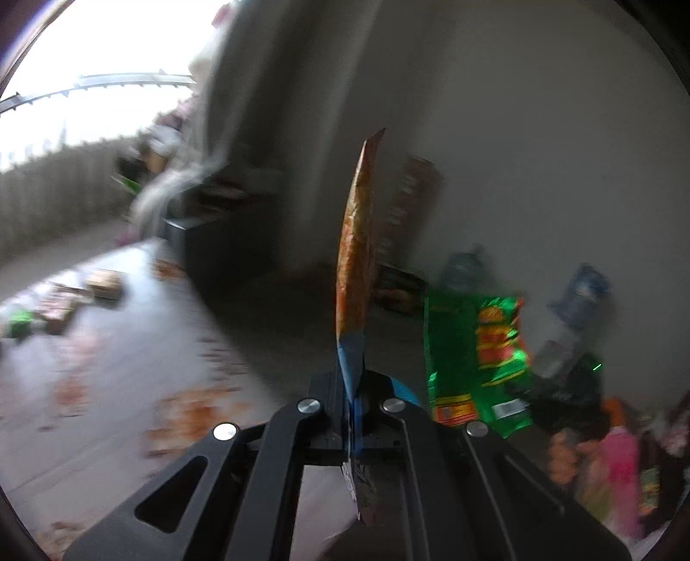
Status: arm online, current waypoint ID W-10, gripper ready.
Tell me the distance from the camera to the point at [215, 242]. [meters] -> 0.901 m
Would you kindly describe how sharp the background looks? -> It is quite blurry.
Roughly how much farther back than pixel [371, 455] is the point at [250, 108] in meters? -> 0.739 m
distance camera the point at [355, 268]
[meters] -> 0.093 m
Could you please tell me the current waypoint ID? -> The current waypoint ID is W-10.
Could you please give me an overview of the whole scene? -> A black gripper points into a cluttered room, with a thin, colourful packet seen edge-on between its jaws. A pale, stained surface with small items on it is on the left, near a bright opening with a railing. On the right are a shiny packet, clear plastic bottles and assorted clutter against a plain wall.
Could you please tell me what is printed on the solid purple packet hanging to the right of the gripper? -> That packet is mainly green, not purple.
